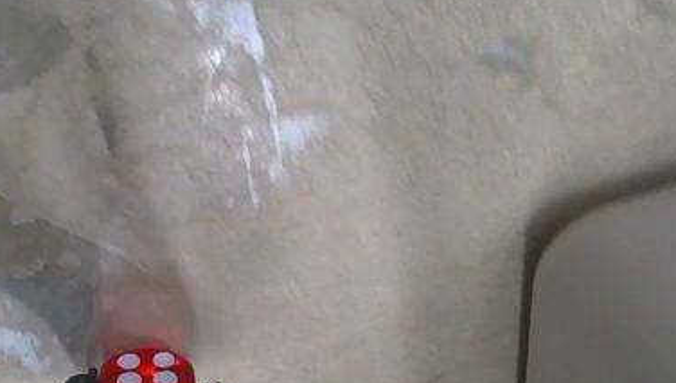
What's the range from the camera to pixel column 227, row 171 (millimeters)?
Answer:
133
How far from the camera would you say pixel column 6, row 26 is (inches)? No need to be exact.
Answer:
4
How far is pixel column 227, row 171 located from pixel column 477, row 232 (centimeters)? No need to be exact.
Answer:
5
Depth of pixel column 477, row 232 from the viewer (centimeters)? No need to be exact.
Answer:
16
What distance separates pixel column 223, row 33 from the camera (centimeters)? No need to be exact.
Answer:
12
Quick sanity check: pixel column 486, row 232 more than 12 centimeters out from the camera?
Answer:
Yes.
